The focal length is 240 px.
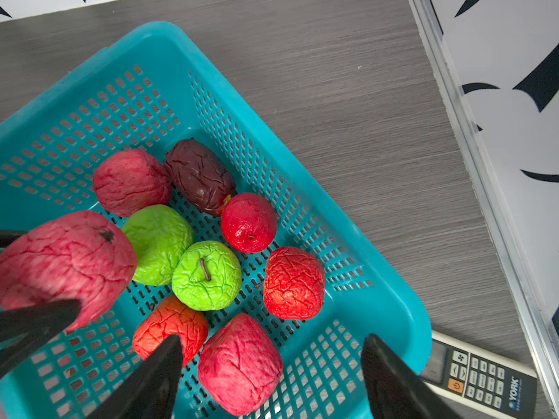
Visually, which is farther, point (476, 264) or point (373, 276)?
point (476, 264)

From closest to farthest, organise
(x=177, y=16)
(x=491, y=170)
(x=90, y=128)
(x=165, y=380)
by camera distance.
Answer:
(x=165, y=380), (x=90, y=128), (x=491, y=170), (x=177, y=16)

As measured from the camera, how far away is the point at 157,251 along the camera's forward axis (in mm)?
209

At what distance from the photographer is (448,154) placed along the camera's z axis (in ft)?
0.961

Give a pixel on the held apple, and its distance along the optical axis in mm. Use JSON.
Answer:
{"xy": [62, 261], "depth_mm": 125}

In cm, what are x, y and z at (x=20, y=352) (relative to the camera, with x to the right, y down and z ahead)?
(-11.3, 5.8, 10.2)

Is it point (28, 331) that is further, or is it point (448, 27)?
point (448, 27)

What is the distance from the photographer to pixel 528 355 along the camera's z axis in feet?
0.802

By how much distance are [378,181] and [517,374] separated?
0.735 ft

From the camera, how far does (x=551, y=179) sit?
10.74 inches

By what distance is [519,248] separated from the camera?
29.1cm

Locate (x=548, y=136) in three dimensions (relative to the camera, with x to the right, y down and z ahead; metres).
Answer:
(0.306, -0.078, 0.267)

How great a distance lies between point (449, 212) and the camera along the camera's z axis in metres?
0.278

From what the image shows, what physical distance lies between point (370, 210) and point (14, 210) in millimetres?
374

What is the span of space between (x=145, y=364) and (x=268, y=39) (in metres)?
0.385

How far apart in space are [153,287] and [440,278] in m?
0.325

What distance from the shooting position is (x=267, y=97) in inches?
12.66

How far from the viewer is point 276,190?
0.222 metres
